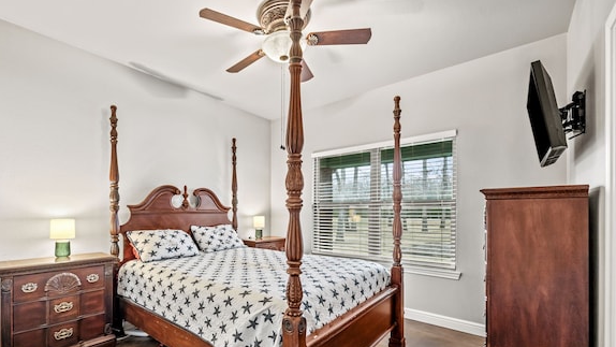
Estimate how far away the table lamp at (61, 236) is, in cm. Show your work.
Endpoints: (62, 218), (62, 258)
True size: about 34.7 cm
Size in pixels = 258 - 218 = 40 px
Focal length: about 310 px
Distance = focal length * true size / size in pixels = 310 * 34.7 / 40 = 268.9 cm
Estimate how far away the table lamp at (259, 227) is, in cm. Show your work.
Endpoints: (259, 215), (259, 240)
True size: about 37.3 cm
Size in pixels = 240 - 215 = 25 px
Distance = focal length * true size / size in pixels = 310 * 37.3 / 25 = 462.5 cm
